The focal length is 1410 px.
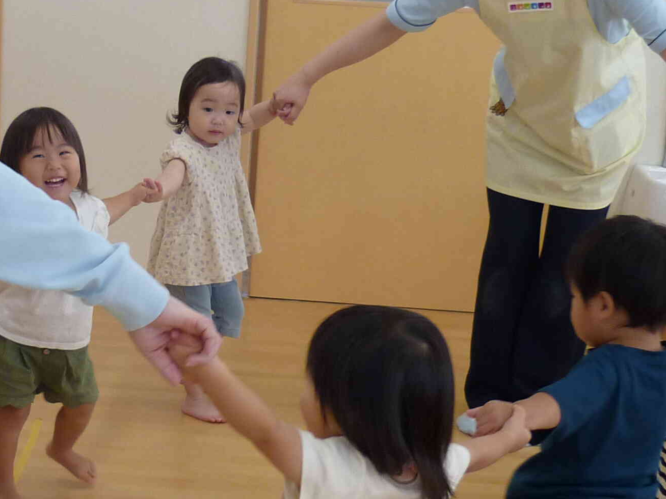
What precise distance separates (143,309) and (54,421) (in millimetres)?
2098

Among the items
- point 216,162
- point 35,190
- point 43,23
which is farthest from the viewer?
point 43,23

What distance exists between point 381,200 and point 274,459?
298cm

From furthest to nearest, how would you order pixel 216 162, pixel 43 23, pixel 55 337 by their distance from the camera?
pixel 43 23
pixel 216 162
pixel 55 337

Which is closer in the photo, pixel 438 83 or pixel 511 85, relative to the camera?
pixel 511 85

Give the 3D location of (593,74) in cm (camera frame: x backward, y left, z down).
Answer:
(-301, -54, -36)

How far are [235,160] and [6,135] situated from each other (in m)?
0.89

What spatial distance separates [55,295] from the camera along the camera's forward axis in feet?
9.19

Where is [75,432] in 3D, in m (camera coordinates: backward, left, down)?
(-2.99, 0.55, 0.40)

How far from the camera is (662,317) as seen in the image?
202cm

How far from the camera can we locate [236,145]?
353 cm

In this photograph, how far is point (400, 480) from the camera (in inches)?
62.6

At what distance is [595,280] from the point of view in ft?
6.65

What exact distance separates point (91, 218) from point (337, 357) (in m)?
1.35

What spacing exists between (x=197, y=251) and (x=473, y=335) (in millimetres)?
690

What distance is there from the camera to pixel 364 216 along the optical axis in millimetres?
4517

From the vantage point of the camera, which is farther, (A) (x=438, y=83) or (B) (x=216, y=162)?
(A) (x=438, y=83)

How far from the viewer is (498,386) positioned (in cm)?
327

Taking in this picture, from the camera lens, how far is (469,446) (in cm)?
175

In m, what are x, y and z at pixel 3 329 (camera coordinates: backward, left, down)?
(-2.81, 0.67, 0.16)

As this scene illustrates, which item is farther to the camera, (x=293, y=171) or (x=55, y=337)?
(x=293, y=171)

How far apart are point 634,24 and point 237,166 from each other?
1.07 metres

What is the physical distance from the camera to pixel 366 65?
440 centimetres
